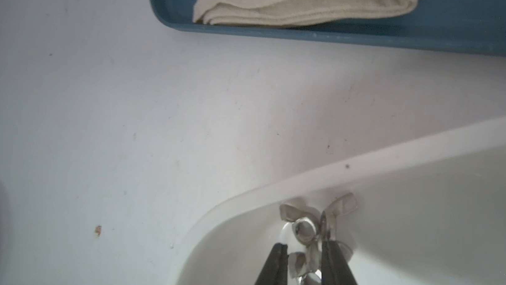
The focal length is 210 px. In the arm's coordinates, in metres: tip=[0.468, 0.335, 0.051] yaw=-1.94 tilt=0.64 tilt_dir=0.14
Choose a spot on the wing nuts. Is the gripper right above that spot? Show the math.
Wing nuts: pixel (303, 231)
Going straight down, the gripper lands at: (305, 229)
Offset right in the picture ~ -0.001 m
Offset up in the picture ~ -0.001 m
Picture right, in the arm's axes = (cos(yaw), sin(yaw)) = (cos(-1.94), sin(-1.94)) = (-0.361, -0.933)
Picture up, in the arm's axes = (-sin(yaw), cos(yaw)) = (0.933, -0.361)
Move = offset right * picture right + offset up * picture up = -0.001 * (-0.361, -0.933) + (-0.001) * (0.933, -0.361) = (-0.001, 0.001) m
Goal = tip + move = (0.468, 0.335) + (-0.001, 0.001) = (0.467, 0.336) m
Length of the move = sqrt((-0.001)**2 + 0.001**2) = 0.001 m
Lined up (within 0.02 m)? 0.001 < 0.02, so yes
